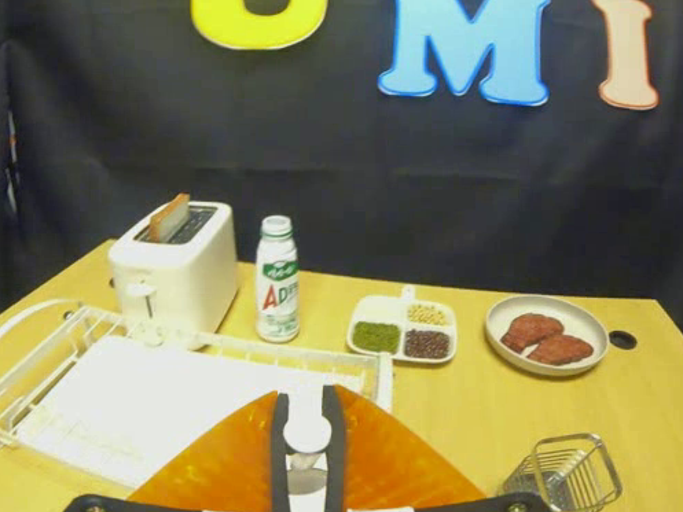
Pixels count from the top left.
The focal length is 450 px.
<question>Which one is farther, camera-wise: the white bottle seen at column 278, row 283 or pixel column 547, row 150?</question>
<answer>pixel column 547, row 150</answer>
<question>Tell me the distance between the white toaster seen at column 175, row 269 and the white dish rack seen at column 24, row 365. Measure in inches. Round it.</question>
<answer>9 inches</answer>
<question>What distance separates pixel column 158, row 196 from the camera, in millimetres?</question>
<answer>906 millimetres</answer>
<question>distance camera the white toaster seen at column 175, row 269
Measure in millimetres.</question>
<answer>488 millimetres</answer>
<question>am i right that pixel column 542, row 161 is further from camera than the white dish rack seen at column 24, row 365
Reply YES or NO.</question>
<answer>YES</answer>
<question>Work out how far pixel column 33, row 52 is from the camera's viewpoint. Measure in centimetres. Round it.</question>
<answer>77 centimetres</answer>
